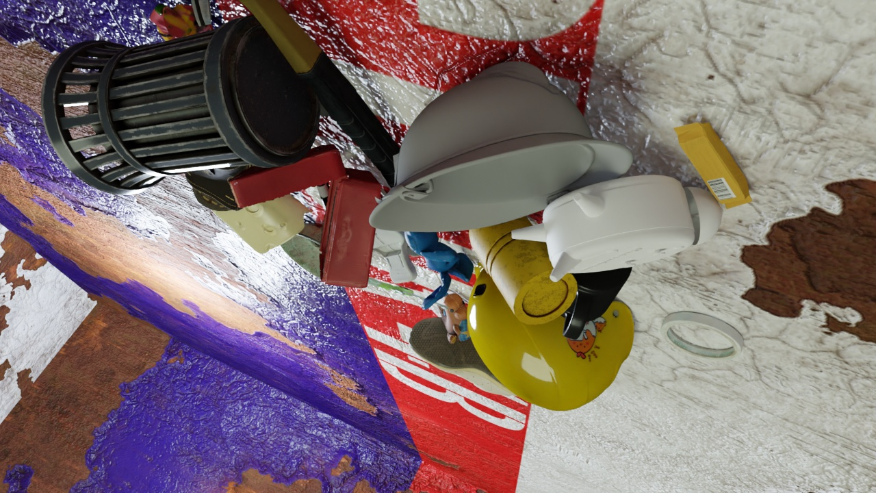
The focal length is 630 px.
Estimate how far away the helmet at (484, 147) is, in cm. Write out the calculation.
Opposite edges: (370, 223), (589, 128)
Real size ≈ 21.2 cm
Size in the image = √((589 - 370)² + (223 - 128)²) = 239 px
Distance from the camera = focal length · real size / size in the image = 630 · 21.2 / 239 = 55.9 cm
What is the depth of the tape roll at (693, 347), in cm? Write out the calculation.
Opposite edges: (662, 320), (743, 347)
Real size ≈ 10.3 cm
Size in the image = √((743 - 662)² + (347 - 320)²) = 85 px
Distance from the camera = focal length · real size / size in the image = 630 · 10.3 / 85 = 76.3 cm
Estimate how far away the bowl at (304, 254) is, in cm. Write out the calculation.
Opposite edges: (316, 224), (316, 277)
Real size ≈ 9.0 cm
Size in the image = 277 - 224 = 53 px
Distance from the camera = focal length · real size / size in the image = 630 · 9.0 / 53 = 107.0 cm
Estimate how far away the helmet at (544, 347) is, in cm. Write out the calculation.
Opposite edges: (467, 319), (629, 354)
Real size ≈ 22.4 cm
Size in the image = √((629 - 467)² + (354 - 319)²) = 166 px
Distance from the camera = focal length · real size / size in the image = 630 · 22.4 / 166 = 85.0 cm
